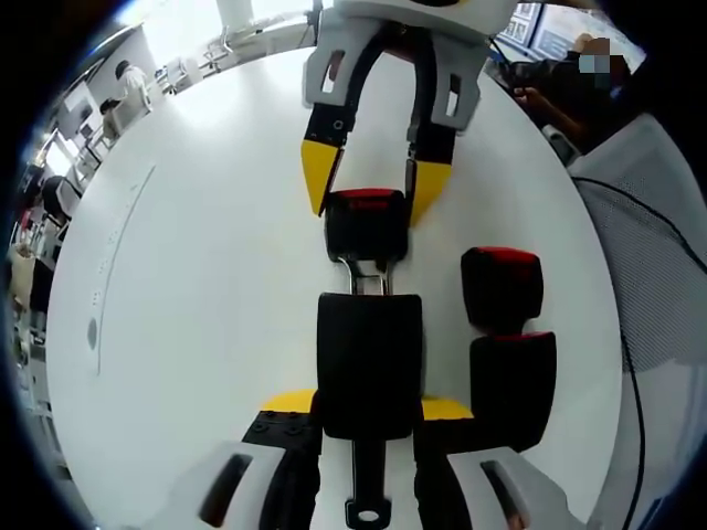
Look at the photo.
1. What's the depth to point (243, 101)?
0.225 meters.
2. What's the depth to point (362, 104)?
0.207 meters.
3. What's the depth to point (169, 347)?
0.126 meters.
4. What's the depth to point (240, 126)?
0.201 meters.
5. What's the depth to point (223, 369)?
0.124 meters.
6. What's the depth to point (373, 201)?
0.134 meters.
